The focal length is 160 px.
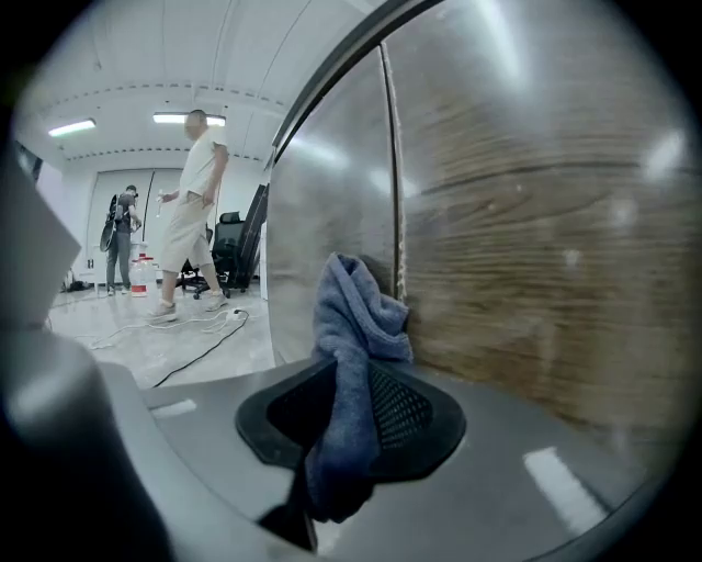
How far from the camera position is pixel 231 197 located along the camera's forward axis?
2.720 meters

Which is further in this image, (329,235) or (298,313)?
(298,313)

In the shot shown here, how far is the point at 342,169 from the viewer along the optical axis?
0.418 feet

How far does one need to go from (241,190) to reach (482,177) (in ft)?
13.555

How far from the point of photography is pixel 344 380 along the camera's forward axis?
95 millimetres

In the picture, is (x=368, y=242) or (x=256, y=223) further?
(x=256, y=223)

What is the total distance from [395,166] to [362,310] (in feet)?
0.302

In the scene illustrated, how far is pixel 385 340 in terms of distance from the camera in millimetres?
98

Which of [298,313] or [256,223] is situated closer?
[298,313]

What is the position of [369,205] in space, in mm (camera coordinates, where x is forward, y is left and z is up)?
(106, -8, 49)

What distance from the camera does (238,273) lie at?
2.087 m

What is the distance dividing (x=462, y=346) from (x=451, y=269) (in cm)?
3.5

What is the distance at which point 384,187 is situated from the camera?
95mm

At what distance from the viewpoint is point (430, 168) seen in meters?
0.071

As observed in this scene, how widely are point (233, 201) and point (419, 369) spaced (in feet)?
13.306

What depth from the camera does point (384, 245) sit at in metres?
0.097

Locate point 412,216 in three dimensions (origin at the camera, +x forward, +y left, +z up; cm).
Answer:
(8.1, -2.9, 3.2)

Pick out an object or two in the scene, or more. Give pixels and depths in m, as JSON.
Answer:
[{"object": "cloth", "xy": [358, 330], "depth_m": 0.105}]
